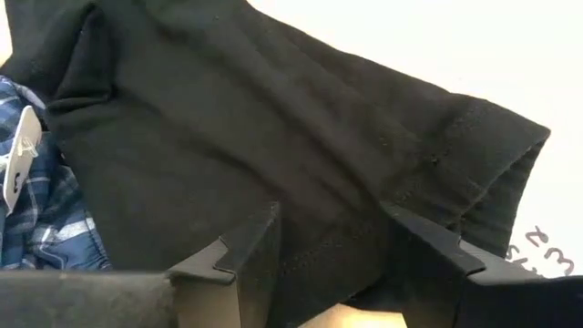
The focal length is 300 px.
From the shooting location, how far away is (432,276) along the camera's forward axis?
6.7 centimetres

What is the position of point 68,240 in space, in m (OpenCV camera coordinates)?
(-0.097, 0.032, 0.126)

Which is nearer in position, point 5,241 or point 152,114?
point 5,241

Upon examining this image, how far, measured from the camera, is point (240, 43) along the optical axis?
15.4 centimetres

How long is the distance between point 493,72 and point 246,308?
142 mm

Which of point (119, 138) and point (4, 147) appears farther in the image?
point (119, 138)

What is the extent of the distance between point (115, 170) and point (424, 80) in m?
0.154

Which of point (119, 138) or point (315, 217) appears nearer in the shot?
point (315, 217)

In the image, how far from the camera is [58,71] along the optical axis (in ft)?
0.527

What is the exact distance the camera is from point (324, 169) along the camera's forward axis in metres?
0.125

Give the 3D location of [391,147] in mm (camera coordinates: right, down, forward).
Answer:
(40, -8, 121)

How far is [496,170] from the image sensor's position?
4.19 inches

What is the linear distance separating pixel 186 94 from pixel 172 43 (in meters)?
0.038

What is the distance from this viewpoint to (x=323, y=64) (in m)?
0.143

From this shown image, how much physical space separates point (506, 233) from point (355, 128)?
0.068 meters

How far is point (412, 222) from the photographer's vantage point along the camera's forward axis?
8.3 cm

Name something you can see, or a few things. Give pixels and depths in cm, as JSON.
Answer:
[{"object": "white tag", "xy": [18, 164], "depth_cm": 11.9}]

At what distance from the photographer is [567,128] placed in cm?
11.7
